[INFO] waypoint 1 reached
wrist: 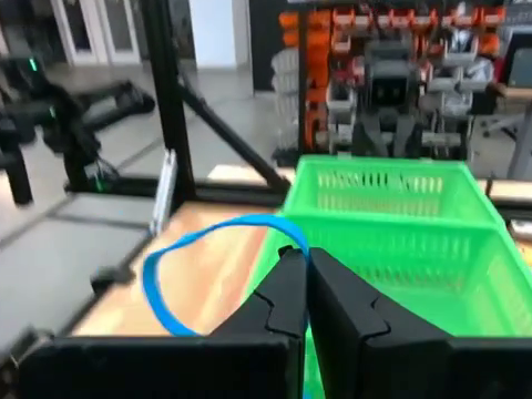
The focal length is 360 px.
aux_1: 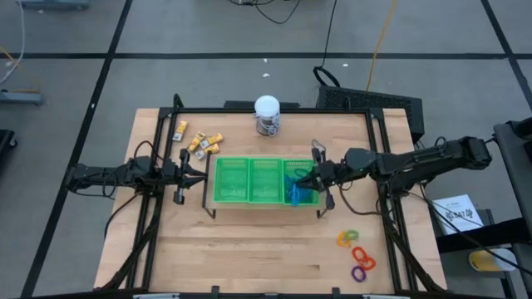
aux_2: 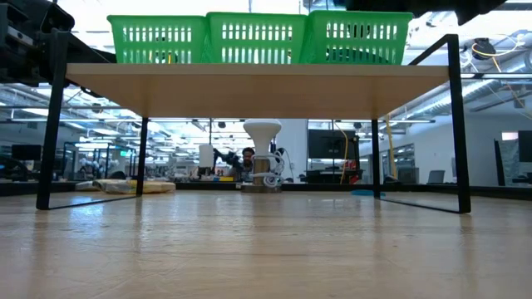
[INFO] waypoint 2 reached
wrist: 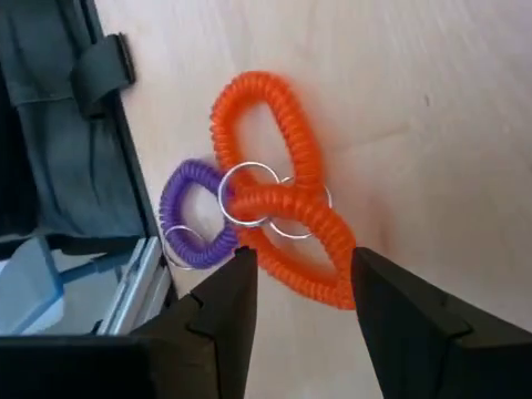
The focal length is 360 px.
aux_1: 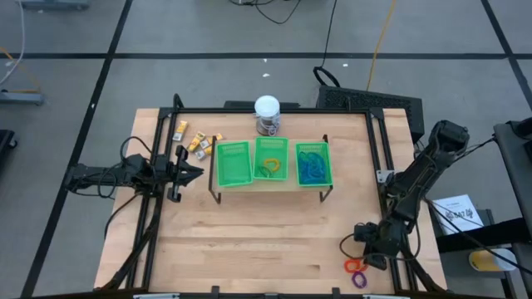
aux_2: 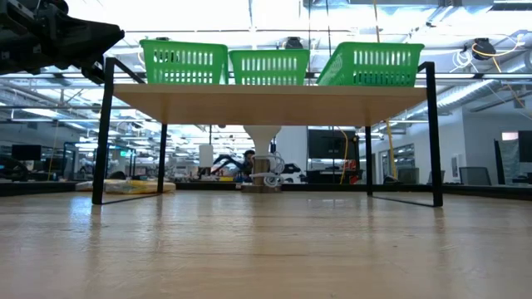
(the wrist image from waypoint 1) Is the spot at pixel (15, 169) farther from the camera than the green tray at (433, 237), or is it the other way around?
The spot at pixel (15, 169).
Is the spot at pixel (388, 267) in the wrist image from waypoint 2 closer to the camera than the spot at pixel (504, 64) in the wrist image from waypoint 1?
Yep.
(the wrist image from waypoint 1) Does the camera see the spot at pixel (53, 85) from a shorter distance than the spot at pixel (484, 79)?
Yep.
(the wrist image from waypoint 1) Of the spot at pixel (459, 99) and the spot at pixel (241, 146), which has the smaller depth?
The spot at pixel (241, 146).
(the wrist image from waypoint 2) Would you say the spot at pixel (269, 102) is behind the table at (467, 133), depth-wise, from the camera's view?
Yep.
